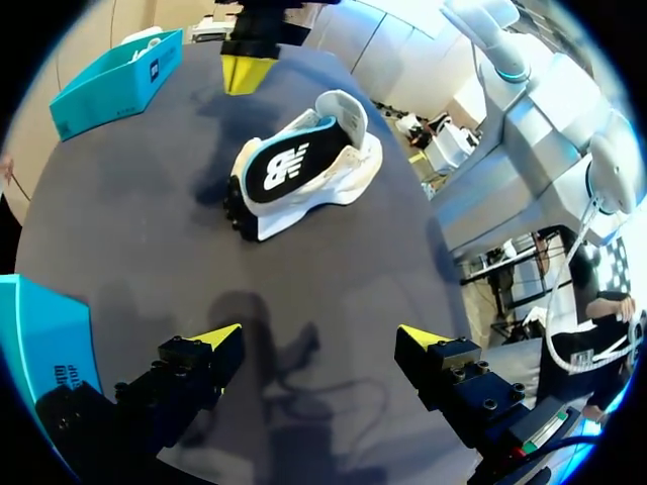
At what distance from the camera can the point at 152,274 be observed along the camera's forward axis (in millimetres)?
202

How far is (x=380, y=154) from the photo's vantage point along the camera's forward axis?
1.124 feet

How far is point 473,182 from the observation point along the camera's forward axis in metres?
0.571

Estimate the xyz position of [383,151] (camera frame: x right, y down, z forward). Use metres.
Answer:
(0.146, -0.227, 0.455)

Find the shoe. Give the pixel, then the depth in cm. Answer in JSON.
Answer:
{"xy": [353, 167], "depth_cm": 26.2}

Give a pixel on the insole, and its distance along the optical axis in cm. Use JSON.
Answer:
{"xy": [278, 172], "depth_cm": 17.7}

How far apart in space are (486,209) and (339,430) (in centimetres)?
71.5

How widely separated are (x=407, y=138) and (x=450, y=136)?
0.524 m

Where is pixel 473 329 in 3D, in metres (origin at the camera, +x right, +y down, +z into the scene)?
(1.300, 0.710, 1.390)

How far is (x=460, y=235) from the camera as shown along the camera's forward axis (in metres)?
0.667

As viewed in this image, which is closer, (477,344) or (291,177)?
(291,177)

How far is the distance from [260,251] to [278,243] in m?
0.027

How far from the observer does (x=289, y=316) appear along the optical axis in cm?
24.7

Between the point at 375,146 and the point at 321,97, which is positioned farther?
the point at 375,146

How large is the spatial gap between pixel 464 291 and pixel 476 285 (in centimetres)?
26.8

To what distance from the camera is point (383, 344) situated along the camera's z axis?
0.273 meters

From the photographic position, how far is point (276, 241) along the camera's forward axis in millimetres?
278

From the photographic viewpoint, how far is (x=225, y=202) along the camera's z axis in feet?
0.835
